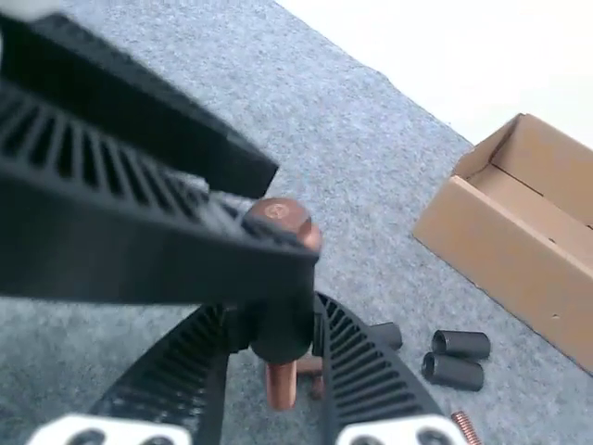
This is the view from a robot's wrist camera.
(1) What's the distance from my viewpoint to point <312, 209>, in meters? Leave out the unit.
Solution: 0.342
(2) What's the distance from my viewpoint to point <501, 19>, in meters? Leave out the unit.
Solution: 0.438
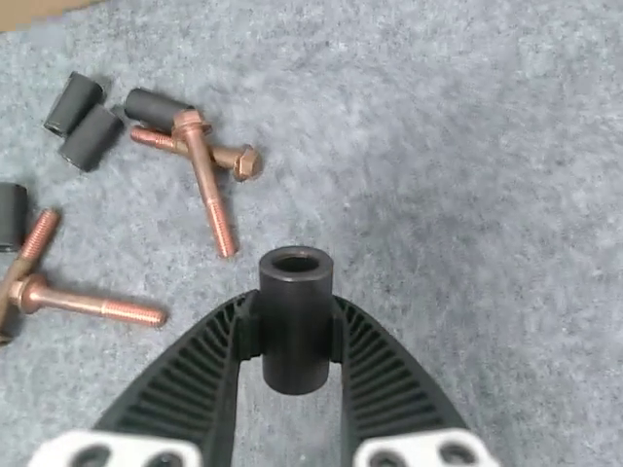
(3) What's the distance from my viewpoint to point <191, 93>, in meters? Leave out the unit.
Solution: 0.254
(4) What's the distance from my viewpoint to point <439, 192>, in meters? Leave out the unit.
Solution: 0.233
